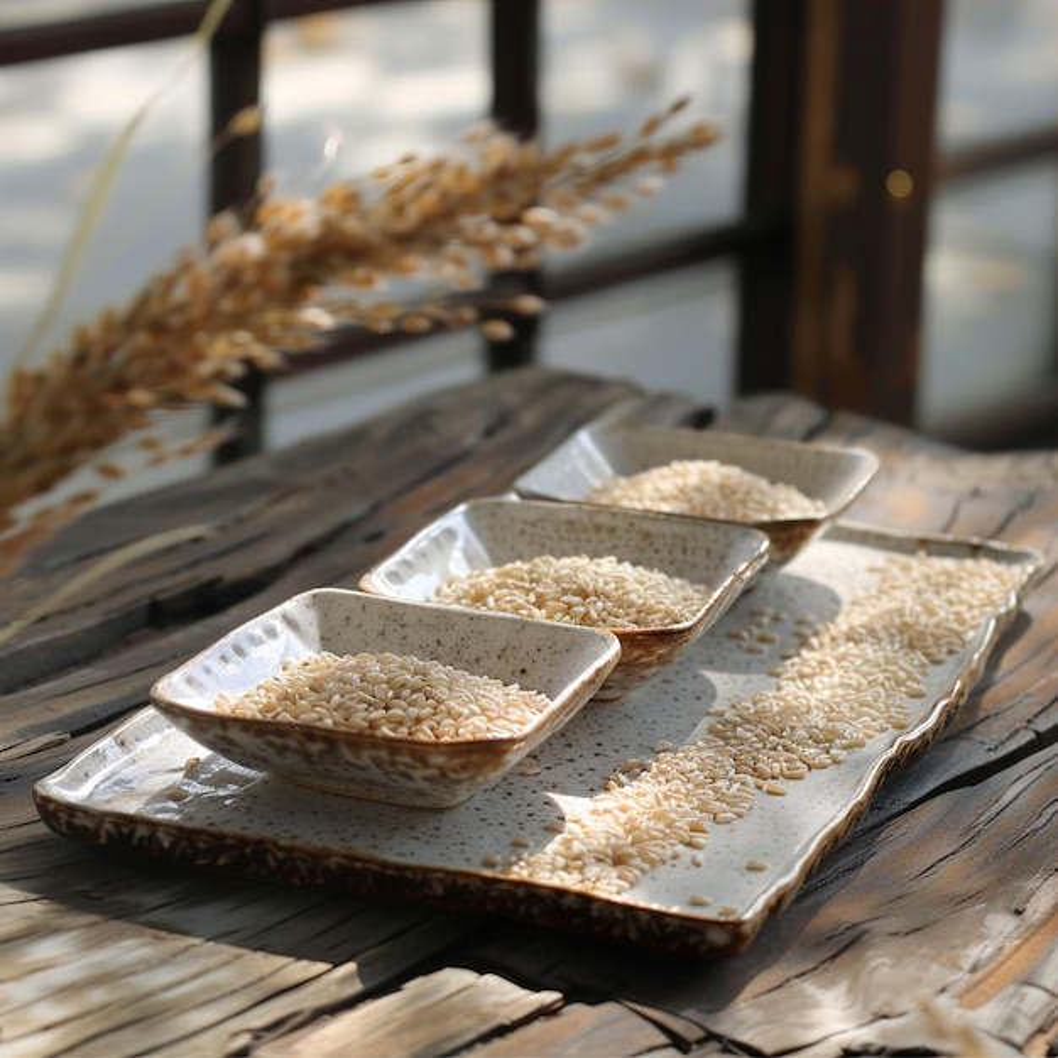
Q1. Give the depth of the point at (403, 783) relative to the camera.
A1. 60 centimetres

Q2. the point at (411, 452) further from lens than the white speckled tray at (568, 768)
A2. yes

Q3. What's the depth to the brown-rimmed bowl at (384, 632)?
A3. 66 centimetres

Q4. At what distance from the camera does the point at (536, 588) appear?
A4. 69 centimetres

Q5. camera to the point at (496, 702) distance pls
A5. 62 centimetres

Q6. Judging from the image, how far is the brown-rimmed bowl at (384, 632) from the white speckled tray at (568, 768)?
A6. 6 centimetres

